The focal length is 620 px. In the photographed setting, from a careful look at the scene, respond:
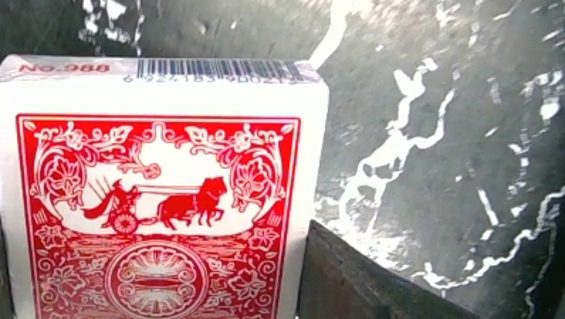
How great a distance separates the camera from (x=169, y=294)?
13.2cm

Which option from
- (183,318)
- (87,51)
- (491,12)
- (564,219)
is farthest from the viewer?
(564,219)

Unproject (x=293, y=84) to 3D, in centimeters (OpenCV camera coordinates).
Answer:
(0.1, -1.4, 11.8)

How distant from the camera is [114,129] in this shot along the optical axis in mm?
113

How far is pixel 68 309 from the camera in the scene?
0.13 m

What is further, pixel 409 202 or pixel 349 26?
pixel 409 202

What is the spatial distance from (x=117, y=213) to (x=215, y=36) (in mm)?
121

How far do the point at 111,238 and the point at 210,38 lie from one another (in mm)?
121

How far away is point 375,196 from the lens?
25.7cm

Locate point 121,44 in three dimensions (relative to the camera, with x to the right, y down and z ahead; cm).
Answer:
(-6.0, -4.3, 22.1)

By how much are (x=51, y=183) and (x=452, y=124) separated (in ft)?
0.59

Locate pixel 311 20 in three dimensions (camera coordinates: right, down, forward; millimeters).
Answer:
(10, -52, 234)

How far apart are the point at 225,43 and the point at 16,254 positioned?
0.13m

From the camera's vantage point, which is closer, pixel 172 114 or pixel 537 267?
pixel 172 114

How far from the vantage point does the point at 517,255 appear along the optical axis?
27.6 centimetres

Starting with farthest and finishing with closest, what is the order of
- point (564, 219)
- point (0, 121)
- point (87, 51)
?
point (564, 219) → point (87, 51) → point (0, 121)

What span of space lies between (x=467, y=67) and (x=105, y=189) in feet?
0.57

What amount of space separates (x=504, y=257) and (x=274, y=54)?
130 millimetres

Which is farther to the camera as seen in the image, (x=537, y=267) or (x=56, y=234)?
(x=537, y=267)

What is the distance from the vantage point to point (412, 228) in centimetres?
26.4

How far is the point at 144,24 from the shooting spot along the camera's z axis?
0.22 meters

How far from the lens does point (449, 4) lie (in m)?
0.24

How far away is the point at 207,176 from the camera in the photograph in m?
0.12
